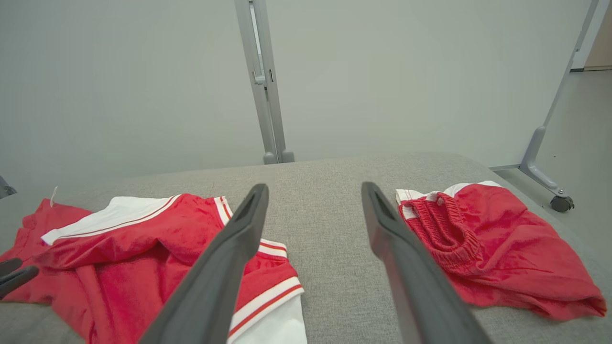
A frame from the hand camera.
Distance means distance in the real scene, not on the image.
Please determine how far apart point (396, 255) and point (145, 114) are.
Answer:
About 81.0 cm.
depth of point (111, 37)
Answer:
About 58.5 cm.
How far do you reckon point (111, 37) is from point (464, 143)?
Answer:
About 109.4 cm.
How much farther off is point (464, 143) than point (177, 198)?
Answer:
About 42.8 cm.
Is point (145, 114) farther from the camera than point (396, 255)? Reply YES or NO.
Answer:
YES.
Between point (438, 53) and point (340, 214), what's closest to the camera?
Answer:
Point (340, 214).
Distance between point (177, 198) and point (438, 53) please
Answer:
About 74.5 cm.
